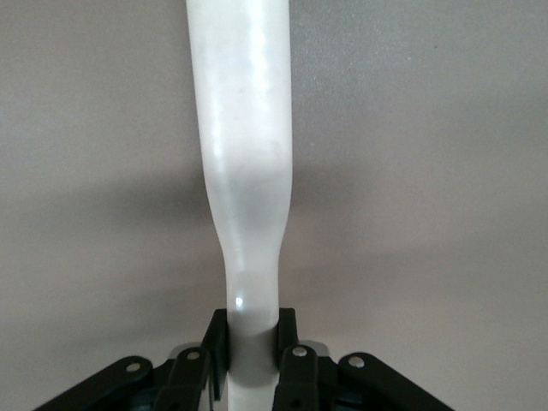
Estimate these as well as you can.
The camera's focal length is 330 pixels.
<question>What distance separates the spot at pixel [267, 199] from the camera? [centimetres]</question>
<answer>About 14.5 centimetres.</answer>
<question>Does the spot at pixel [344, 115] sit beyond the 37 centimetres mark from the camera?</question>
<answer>No.</answer>
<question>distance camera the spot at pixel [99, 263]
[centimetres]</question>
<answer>About 19.6 centimetres.</answer>
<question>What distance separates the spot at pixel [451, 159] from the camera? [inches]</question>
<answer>About 7.1 inches.</answer>
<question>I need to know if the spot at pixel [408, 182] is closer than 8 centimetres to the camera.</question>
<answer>No.</answer>
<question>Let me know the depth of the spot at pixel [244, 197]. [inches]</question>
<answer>About 5.6 inches.</answer>
